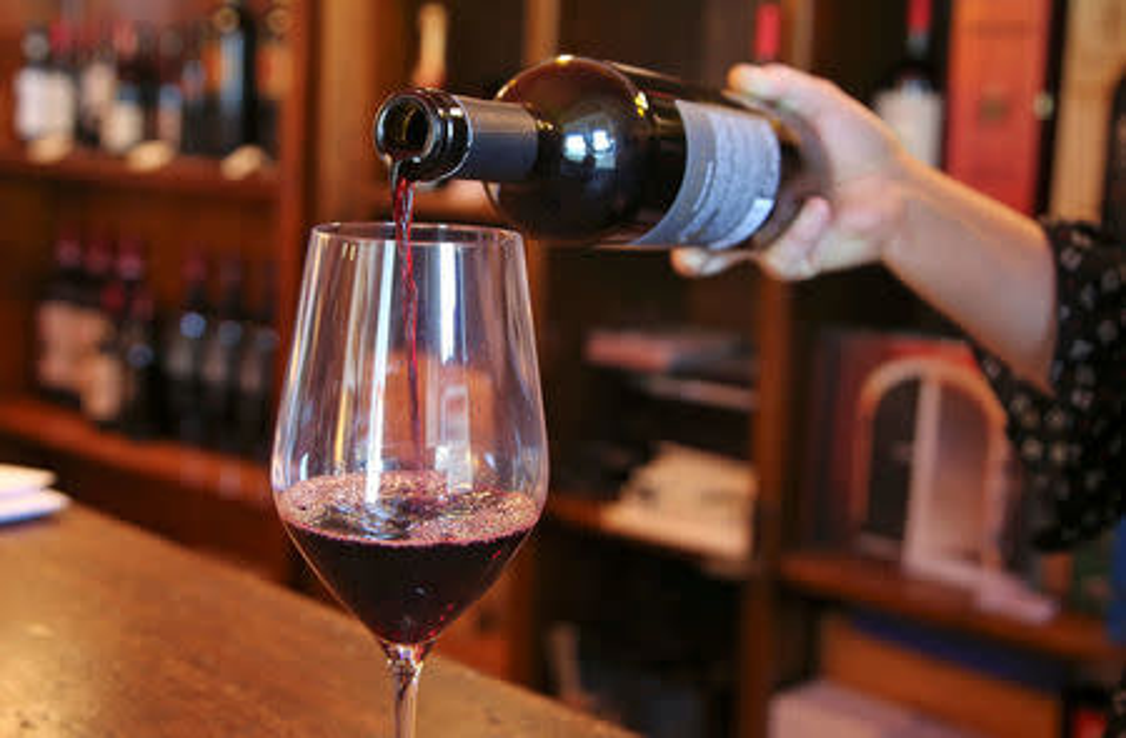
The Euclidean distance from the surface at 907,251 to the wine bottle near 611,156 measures twenty-six centimetres.
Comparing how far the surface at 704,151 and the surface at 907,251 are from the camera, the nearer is the surface at 704,151.
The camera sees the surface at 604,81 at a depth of ninety-seven centimetres.
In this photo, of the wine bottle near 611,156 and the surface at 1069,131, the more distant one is the surface at 1069,131.
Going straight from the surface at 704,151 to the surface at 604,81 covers seven centimetres.
